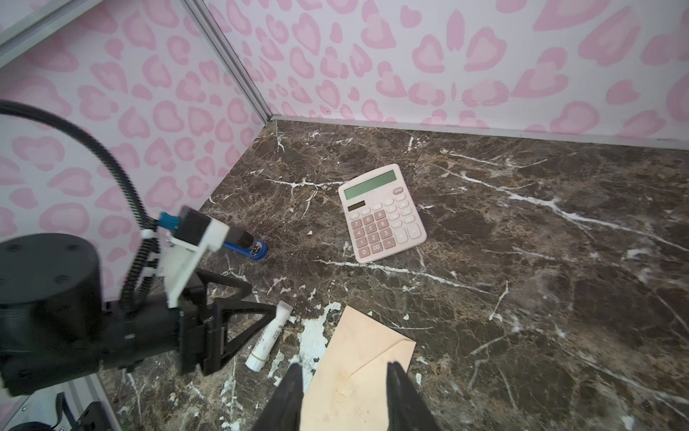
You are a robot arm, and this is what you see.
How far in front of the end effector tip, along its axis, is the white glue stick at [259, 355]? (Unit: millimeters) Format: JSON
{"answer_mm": 177}

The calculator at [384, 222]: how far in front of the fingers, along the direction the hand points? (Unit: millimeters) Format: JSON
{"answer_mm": 297}

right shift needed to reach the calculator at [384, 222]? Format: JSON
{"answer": true}

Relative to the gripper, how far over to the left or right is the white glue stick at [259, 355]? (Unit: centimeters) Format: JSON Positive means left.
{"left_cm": 12.3}

